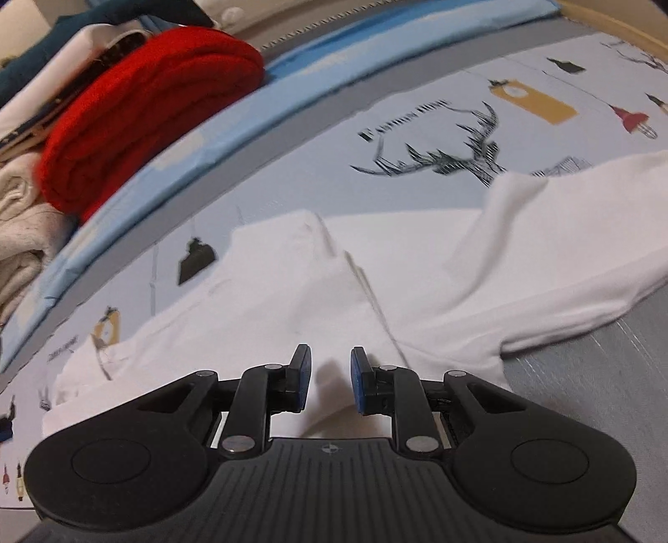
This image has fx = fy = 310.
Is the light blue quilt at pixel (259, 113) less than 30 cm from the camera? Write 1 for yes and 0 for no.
0
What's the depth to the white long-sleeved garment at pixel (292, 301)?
around 24.3 cm
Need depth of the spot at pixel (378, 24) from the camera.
around 61.3 cm
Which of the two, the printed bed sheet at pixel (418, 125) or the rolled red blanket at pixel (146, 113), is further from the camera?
the rolled red blanket
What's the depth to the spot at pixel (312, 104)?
around 43.5 cm
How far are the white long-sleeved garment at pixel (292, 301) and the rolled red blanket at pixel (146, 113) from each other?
around 53.8 cm
